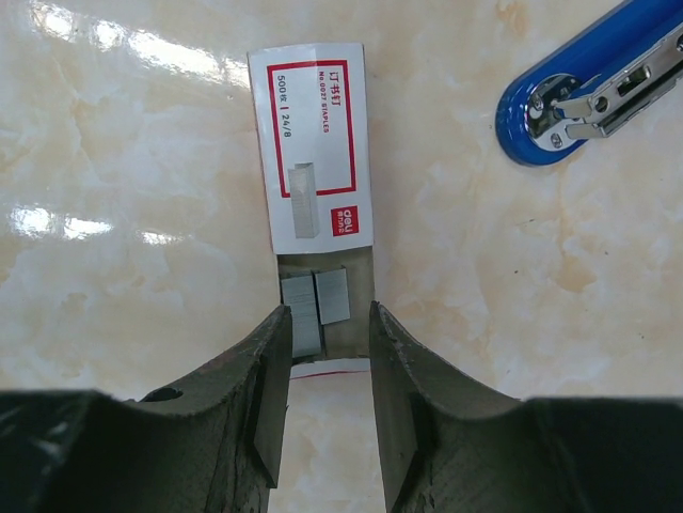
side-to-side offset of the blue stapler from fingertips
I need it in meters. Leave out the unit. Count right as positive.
+0.083
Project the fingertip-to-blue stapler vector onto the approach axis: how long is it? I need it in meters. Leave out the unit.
0.051
